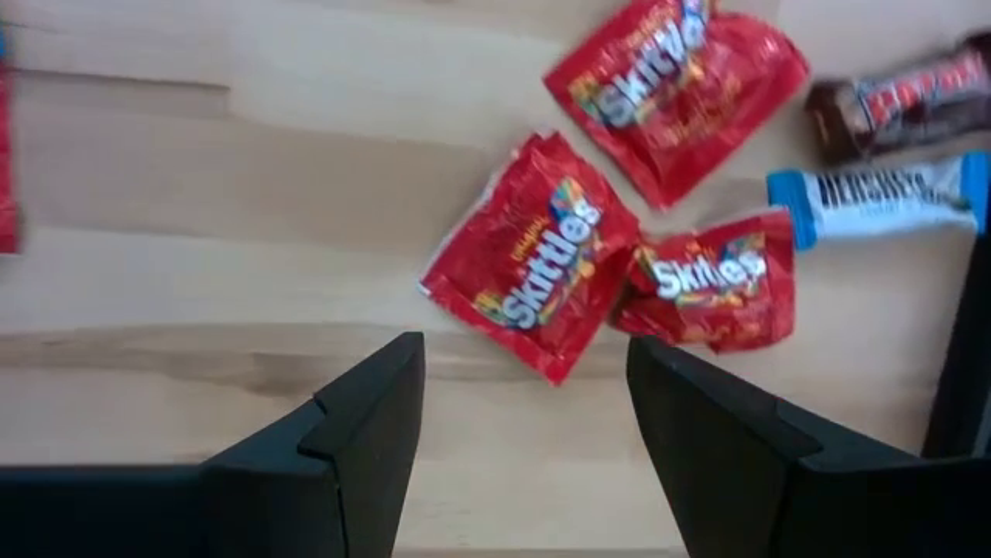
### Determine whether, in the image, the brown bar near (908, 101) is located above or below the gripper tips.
above

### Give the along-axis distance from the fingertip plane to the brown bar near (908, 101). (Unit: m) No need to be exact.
0.11 metres

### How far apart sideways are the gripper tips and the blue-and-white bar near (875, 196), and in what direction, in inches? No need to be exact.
6 inches right

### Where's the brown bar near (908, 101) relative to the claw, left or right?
right

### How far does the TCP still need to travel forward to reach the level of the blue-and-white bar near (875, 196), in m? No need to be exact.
0.11 metres

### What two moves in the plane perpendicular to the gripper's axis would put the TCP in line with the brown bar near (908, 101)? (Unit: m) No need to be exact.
0.15 metres right / 0.05 metres up

